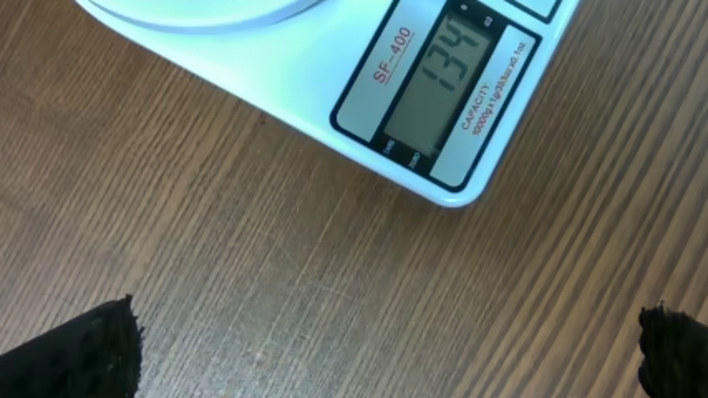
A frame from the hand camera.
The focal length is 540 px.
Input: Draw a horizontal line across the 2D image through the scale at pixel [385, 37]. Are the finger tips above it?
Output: no
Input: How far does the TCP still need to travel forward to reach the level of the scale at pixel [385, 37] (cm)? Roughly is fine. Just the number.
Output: 12
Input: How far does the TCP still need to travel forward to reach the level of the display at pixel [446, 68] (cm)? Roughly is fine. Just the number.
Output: 12
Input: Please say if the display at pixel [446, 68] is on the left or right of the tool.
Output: right
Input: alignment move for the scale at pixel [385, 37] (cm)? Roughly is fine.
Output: 1 left / 2 up
